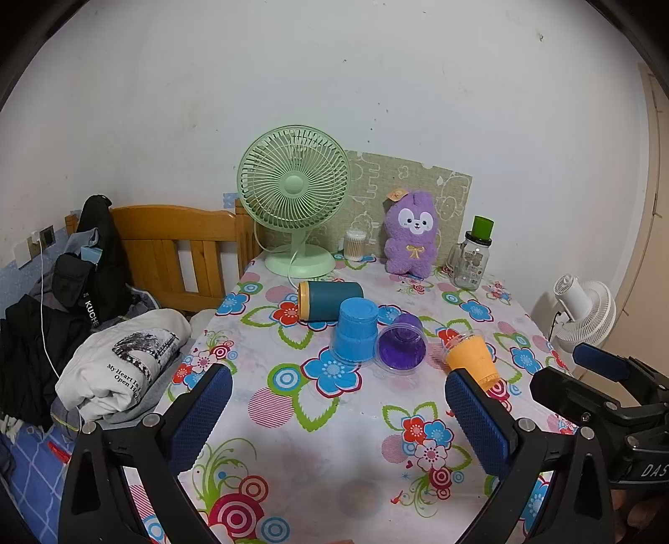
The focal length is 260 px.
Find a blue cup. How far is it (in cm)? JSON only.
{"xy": [354, 342], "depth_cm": 34.4}
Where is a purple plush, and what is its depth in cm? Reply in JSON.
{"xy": [412, 223], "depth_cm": 59.8}
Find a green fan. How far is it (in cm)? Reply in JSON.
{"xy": [293, 174], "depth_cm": 42.4}
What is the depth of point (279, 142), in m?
0.400
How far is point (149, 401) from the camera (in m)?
0.364
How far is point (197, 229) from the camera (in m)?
0.657
